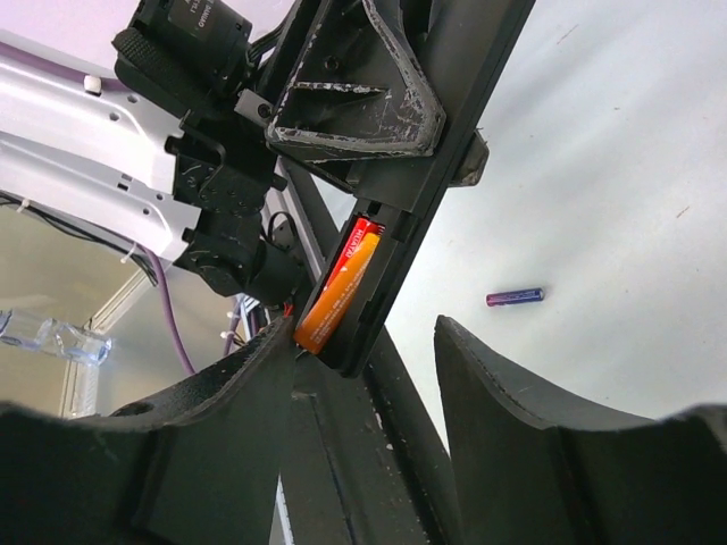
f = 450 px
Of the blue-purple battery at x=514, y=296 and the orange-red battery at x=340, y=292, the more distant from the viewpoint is the blue-purple battery.
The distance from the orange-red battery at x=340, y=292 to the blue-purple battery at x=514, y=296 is 23.2 centimetres.
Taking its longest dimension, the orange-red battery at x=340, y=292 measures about 4.4 centimetres.
